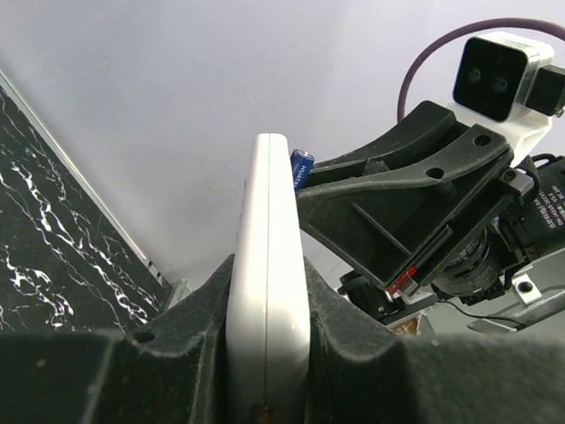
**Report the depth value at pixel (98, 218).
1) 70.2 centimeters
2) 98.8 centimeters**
1

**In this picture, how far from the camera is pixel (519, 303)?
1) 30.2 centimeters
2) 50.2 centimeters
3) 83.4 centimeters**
3

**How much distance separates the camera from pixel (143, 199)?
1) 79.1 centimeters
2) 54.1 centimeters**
1

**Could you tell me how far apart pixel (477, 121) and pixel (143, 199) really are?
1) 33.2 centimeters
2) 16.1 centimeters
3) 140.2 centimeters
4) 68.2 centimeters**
4

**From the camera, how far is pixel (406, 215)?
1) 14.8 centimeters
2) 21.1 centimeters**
2

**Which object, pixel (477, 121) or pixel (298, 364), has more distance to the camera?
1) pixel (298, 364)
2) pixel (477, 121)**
2

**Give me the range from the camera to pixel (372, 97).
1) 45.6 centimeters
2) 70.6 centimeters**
2

